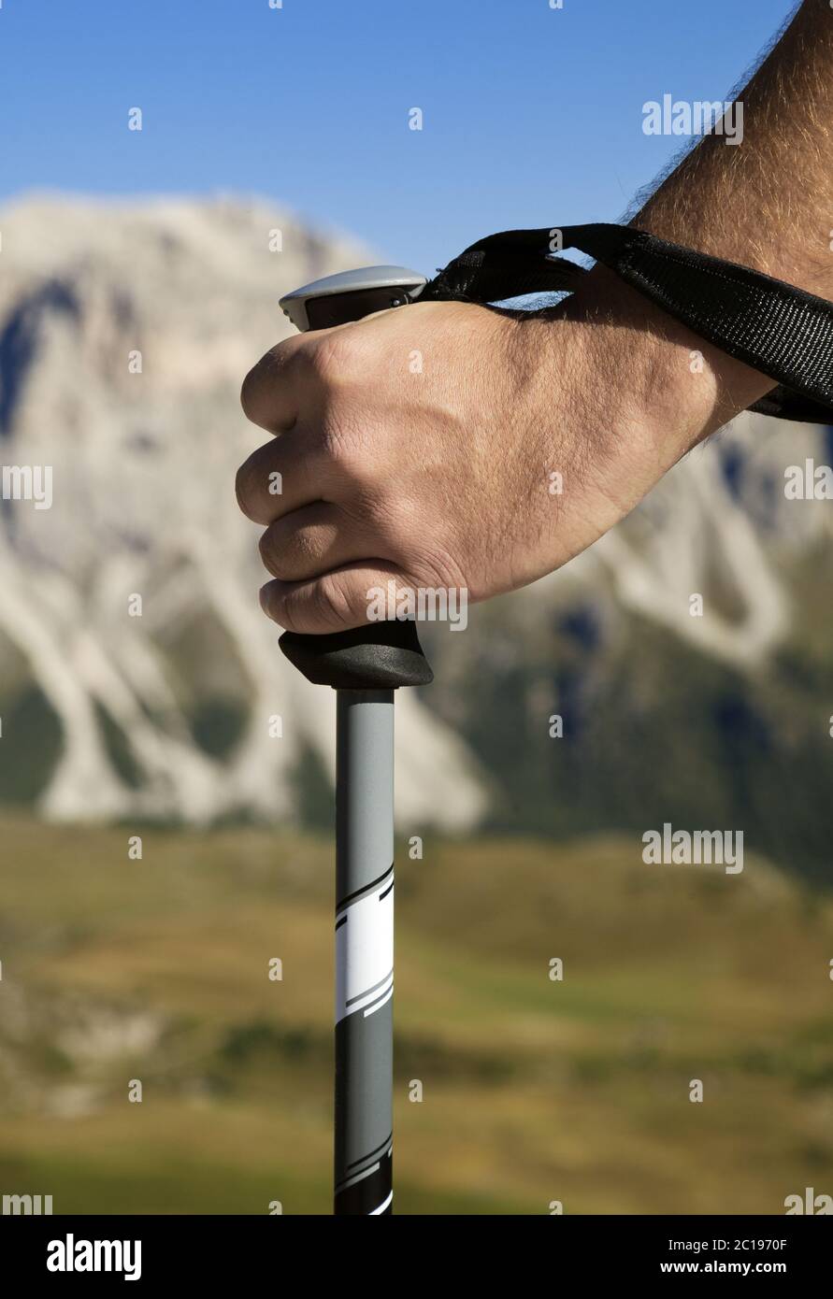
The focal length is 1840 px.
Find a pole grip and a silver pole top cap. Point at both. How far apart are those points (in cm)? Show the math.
Pole grip: pixel (387, 636), depth ~ 55.1 cm
Silver pole top cap: pixel (357, 290), depth ~ 55.6 cm
Offset across the image ~ 10.5 cm
Depth offset = 55.6 - 55.1 = 0.5 cm
Total distance = sqrt(offset across the image**2 + depth offset**2) = sqrt(10.5**2 + 0.5**2) = 10.5 cm
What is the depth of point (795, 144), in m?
0.519
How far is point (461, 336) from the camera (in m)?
0.536
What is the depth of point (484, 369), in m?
0.533
